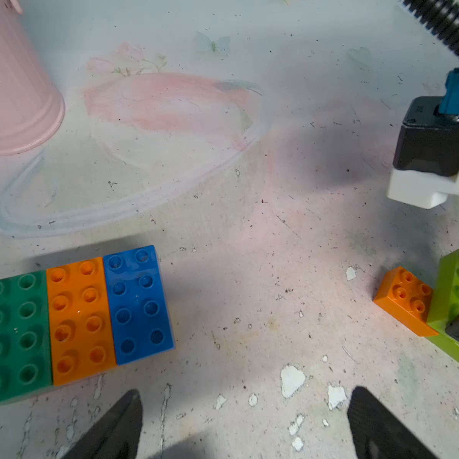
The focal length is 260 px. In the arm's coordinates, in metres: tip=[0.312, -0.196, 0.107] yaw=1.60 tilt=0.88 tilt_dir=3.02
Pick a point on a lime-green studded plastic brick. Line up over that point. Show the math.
Lime-green studded plastic brick: pixel (15, 352)
Spot straight below the gripper: (221, 376)
Offset right in the image ≈ -0.116 m
Offset up in the image ≈ 0.013 m
Image right, in the arm's axes = (cos(yaw), sin(yaw)) = (cos(1.60), sin(1.60)) = (-0.029, 1.000)
Image up, in the arm's axes = (-sin(yaw), cos(yaw)) = (-1.000, -0.029)
Move = offset right · image right + offset up · image up = -0.116 · (-0.029, 1.000) + 0.013 · (-1.000, -0.029) = (-0.010, -0.116) m
Goal = tip + move = (0.312, -0.196) + (-0.010, -0.116) = (0.302, -0.312) m
Length of the move = √((-0.010)² + (-0.116)²) = 0.116 m
Already lined up (within 0.02 m)? 0.116 ≥ 0.02, so no
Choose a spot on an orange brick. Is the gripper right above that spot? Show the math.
Orange brick: pixel (82, 343)
Spot straight below the gripper: (221, 376)
Offset right in the image ≈ -0.082 m
Offset up in the image ≈ 0.018 m
Image right, in the arm's axes = (cos(yaw), sin(yaw)) = (cos(1.60), sin(1.60)) = (-0.029, 1.000)
Image up, in the arm's axes = (-sin(yaw), cos(yaw)) = (-1.000, -0.029)
Move = offset right · image right + offset up · image up = -0.082 · (-0.029, 1.000) + 0.018 · (-1.000, -0.029) = (-0.016, -0.083) m
Goal = tip + move = (0.312, -0.196) + (-0.016, -0.083) = (0.296, -0.279) m
Length of the move = √((-0.016)² + (-0.083)²) = 0.085 m
Lined up (within 0.02 m)? 0.085 ≥ 0.02, so no
